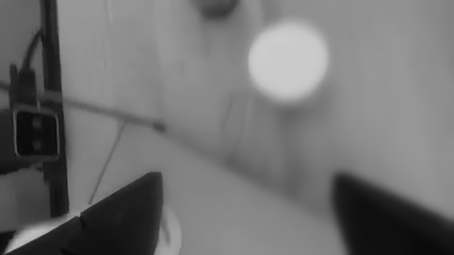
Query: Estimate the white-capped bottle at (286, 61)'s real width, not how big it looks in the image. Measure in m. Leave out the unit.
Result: 0.045
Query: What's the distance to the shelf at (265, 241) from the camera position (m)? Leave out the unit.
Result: 0.208
